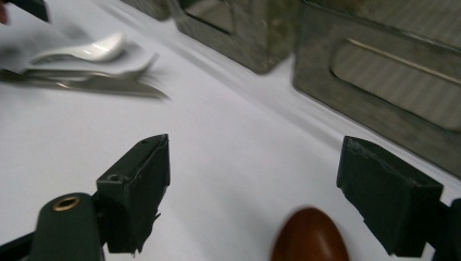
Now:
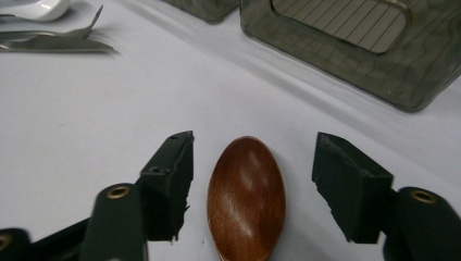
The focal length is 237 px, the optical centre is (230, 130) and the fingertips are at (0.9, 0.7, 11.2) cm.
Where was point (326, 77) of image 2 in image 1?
[381, 139]
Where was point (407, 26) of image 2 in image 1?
out of view
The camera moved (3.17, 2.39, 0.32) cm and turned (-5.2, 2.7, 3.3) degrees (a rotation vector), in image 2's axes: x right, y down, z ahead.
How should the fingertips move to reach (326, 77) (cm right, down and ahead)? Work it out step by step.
Match in image 1: (381, 139)
Lens distortion: small
Without the rotation = (381, 139) rotated by (5.2, -2.7, -3.3) degrees = (366, 109)
Parallax in x = 366 - 326 = 40 px
Pixels from centre = 366 - 230 = 136 px
Depth = (focal length × move right - pixels from centre × move ahead) / parallax = (237 × 3.17 - 136 × 0.32) / 40 = (751.29 - 43.52) / 40 = 707.77 / 40 = 17.7 cm
Right of the camera = (x - centre x) × depth / focal length = (326 - 230) × 17.7 / 237 = 7.2 cm
Down from the camera = (y - centre y) × depth / focal length = (77 - 130) × 17.7 / 237 = -4.0 cm
Offset = (right, down, depth) - fingertips = (7.2, -4.0, 17.7) - (0.9, 0.7, 11.2) = (6.3, -4.7, 6.5) cm
Between the fingers? no
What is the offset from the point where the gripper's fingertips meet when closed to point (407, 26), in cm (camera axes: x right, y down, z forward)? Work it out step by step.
Match in image 1: out of view, so can't triangulate
Estimated depth ≈ 11.8 cm
Right of the camera = (x - centre x) × depth / focal length = (407 - 230) × 11.8 / 237 = 8.8 cm
Down from the camera = (y - centre y) × depth / focal length = (26 - 130) × 11.8 / 237 = -5.2 cm
Offset = (right, down, depth) - fingertips = (8.8, -5.2, 11.8) - (0.9, 0.7, 11.2) = (7.9, -5.9, 0.6) cm
Between the fingers? no
